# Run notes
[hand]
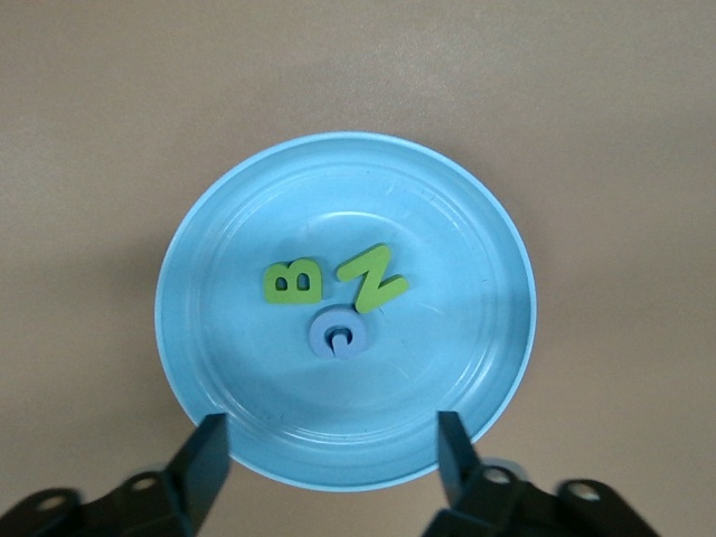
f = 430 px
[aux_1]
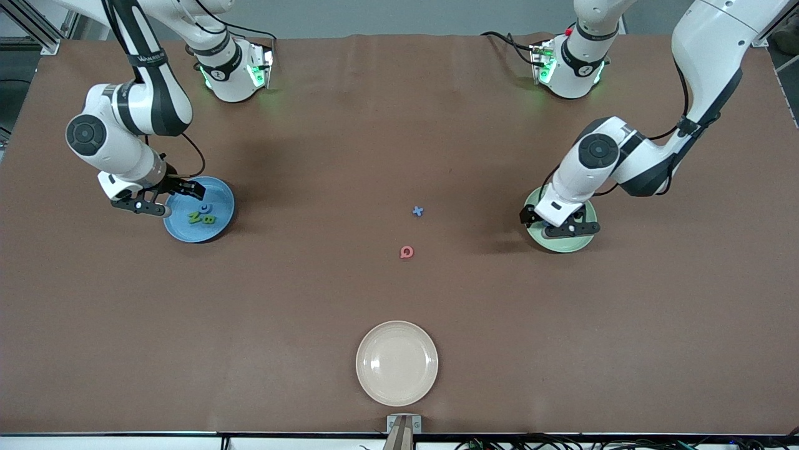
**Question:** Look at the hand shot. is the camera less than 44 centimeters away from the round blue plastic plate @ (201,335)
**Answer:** yes

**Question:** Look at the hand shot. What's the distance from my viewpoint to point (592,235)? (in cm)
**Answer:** 24.6

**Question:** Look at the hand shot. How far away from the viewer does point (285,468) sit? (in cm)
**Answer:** 24.6

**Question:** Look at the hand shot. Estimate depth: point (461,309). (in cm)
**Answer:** 24.3

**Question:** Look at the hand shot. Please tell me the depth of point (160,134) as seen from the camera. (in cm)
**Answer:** 22.0

